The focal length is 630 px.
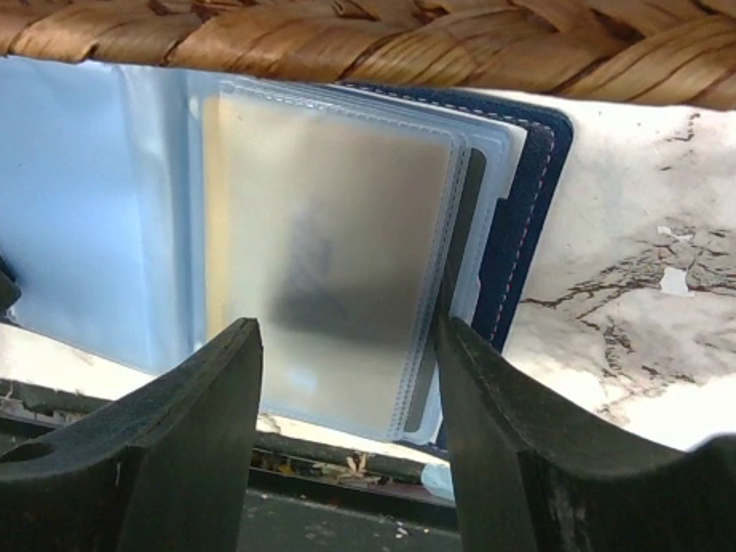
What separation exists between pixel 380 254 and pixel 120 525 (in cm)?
8.9

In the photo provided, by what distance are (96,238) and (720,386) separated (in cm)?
15.9

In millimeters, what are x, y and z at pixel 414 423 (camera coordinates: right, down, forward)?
(13, 40, 171)

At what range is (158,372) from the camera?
184 millimetres

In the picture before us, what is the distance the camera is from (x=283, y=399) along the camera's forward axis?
18.0 cm

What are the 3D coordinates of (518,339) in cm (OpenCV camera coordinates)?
(3.8, 1.6, 15.7)

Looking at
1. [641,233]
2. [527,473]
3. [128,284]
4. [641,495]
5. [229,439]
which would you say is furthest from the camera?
[128,284]

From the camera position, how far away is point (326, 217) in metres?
0.143

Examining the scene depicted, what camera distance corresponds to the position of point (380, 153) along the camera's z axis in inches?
5.17

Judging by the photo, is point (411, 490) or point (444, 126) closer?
point (444, 126)

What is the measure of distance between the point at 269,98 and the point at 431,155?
3.6cm

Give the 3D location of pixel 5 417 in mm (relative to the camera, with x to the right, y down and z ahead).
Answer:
(-137, 53, 239)

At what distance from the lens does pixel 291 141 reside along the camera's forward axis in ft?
0.442

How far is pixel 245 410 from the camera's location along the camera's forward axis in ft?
0.421

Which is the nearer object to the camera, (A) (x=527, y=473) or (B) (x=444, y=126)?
(A) (x=527, y=473)

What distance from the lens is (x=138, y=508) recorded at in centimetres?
7.1

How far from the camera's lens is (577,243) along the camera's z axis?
0.140 meters

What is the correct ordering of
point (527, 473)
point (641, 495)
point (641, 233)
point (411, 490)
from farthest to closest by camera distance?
point (411, 490), point (641, 233), point (527, 473), point (641, 495)

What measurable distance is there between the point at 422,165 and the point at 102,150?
0.073 metres

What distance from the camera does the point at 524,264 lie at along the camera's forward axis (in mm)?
143

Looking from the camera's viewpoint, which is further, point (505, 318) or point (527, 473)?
point (505, 318)

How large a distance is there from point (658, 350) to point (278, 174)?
98 mm
